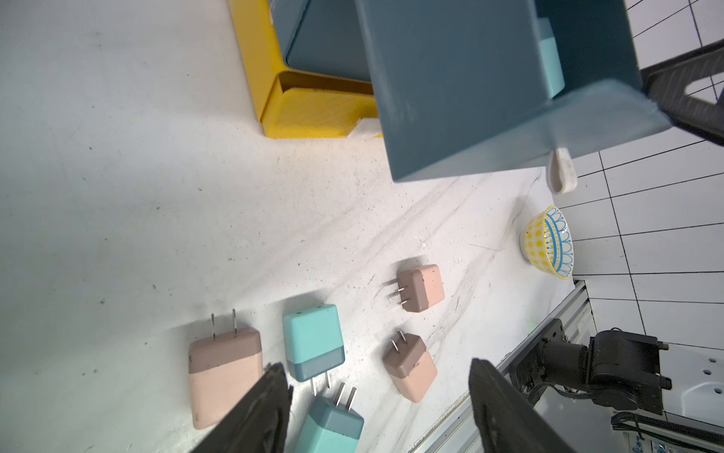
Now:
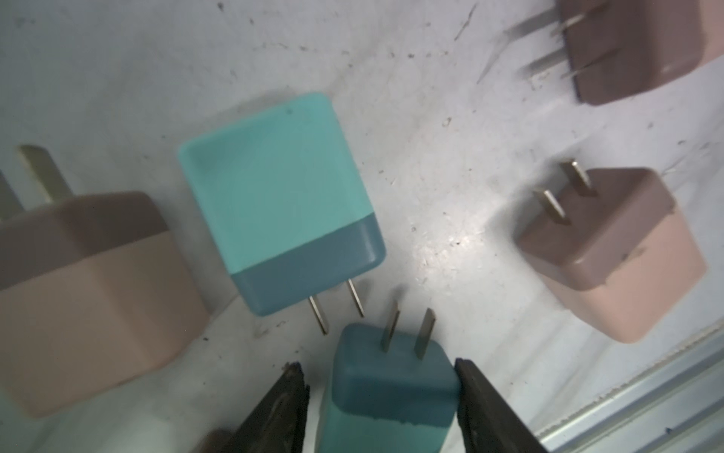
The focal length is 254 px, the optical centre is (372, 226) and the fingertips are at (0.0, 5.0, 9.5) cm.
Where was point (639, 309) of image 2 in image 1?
[418, 387]
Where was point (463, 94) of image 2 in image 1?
[368, 302]
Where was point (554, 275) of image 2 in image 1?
[394, 373]
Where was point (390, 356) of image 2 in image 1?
[340, 405]
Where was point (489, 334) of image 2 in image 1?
[370, 406]
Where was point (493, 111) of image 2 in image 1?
[377, 308]
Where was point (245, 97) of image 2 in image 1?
[298, 293]
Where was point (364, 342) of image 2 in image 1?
[330, 400]
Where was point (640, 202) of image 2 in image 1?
[417, 346]
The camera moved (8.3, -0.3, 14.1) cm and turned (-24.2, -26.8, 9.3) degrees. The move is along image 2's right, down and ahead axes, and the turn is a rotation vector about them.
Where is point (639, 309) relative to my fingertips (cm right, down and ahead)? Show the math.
In image 1: (418, 387)
Lens distortion: small
Without the rotation = (418, 387) rotated by (24.2, 26.8, -9.3) degrees = (564, 261)
Disparity in x = 564 - 639 = -75 px
Pixels from centre = 564 - 372 = 192 px
Depth = (focal length · move right - pixels from centre · move ahead) / disparity = (254 · 8.3 - 192 · 14.1) / (-75) = (2108.2 - 2707.2) / (-75) = -599 / (-75) = 8.0 cm
Right of the camera ≈ 8.4 cm
Down from the camera ≈ 2.4 cm
Offset = (right, down, depth) - fingertips = (8.4, 2.4, 8.0) - (0.0, 5.0, 9.5) = (8.4, -2.6, -1.5) cm
Between the fingers? no
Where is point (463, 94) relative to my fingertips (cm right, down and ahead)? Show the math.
In image 1: (368, 302)
Lens distortion: small, but non-square pixels can throw off triangulation
Depth by eye ≈ 8.6 cm
Right of the camera ≈ 3.1 cm
Down from the camera ≈ -4.2 cm
Offset = (right, down, depth) - fingertips = (3.1, -4.2, 8.6) - (0.0, 5.0, 9.5) = (3.1, -9.2, -0.9) cm
Between the fingers? no
